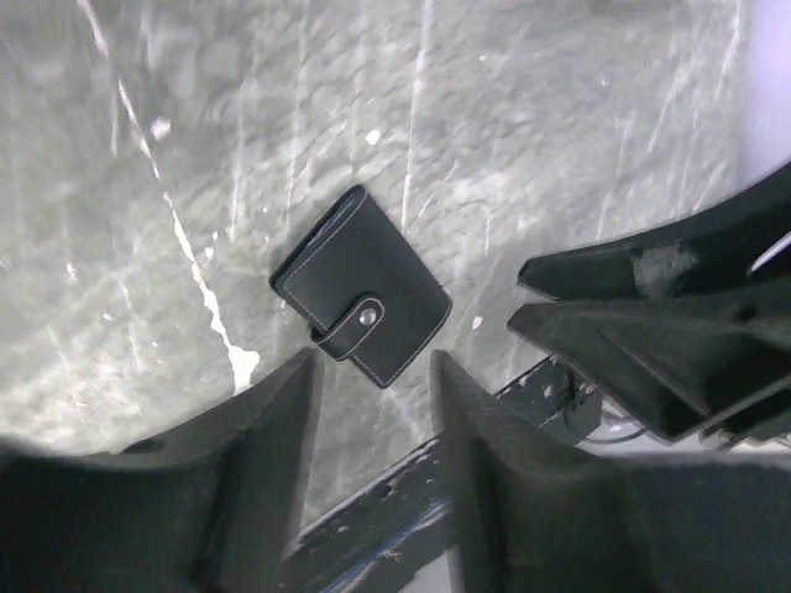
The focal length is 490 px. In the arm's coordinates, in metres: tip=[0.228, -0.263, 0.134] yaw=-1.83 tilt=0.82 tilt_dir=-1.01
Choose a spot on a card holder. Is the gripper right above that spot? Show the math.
Card holder: at (372, 303)
Going straight down, the gripper lands at: (247, 273)
Gap right in the image ≈ 0.063 m
Gap up in the image ≈ -0.022 m
Image right, in the arm's axes = (cos(yaw), sin(yaw)) = (cos(-1.83), sin(-1.83)) = (-0.256, -0.967)
Image up, in the arm's axes = (-sin(yaw), cos(yaw)) = (0.967, -0.256)
Move = gap right × image right + gap up × image up = 0.063 × (-0.256, -0.967) + (-0.022) × (0.967, -0.256) = (-0.037, -0.055) m
Goal = tip + move = (0.228, -0.263) + (-0.037, -0.055) = (0.191, -0.318) m
Length of the move = √((-0.037)² + (-0.055)²) = 0.066 m
Lined up (within 0.02 m)? 0.066 ≥ 0.02, so no
